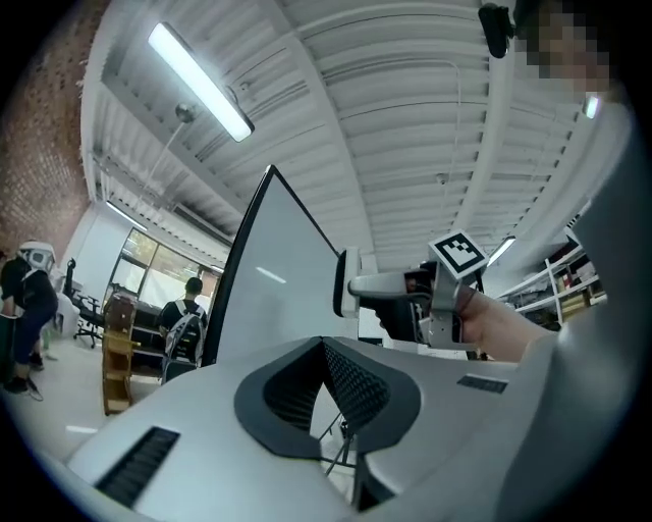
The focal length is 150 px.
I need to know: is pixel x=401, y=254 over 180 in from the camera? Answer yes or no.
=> no
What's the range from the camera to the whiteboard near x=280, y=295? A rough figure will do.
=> 47 cm
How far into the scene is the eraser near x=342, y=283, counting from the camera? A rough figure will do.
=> 23 cm
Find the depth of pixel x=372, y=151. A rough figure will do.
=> 139 cm
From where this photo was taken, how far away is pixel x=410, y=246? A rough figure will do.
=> 301 cm
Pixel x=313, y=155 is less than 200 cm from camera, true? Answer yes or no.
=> yes
